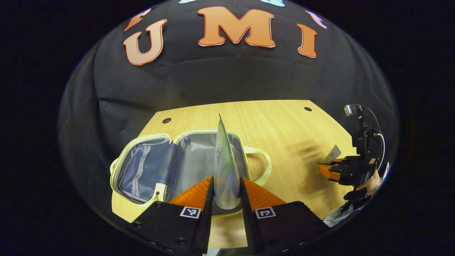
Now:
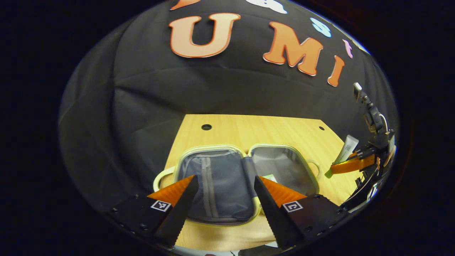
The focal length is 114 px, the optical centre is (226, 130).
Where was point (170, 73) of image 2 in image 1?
[133, 80]
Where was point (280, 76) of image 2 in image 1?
[228, 57]
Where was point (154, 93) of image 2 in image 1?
[126, 99]
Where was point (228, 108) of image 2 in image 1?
[187, 100]
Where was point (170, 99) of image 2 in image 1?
[138, 101]
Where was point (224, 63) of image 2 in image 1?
[167, 60]
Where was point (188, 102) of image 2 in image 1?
[153, 101]
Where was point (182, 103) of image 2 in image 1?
[150, 102]
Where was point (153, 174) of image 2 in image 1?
hidden
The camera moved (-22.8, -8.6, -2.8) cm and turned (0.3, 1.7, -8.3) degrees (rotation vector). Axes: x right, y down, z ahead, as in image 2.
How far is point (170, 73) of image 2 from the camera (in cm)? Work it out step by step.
Same point in image 1: (133, 80)
Lens distortion: too large to triangulate
Depth by eye ≈ 45.3 cm
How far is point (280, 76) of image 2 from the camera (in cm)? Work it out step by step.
Same point in image 1: (228, 57)
Lens distortion: too large to triangulate
Depth by eye ≈ 49.9 cm
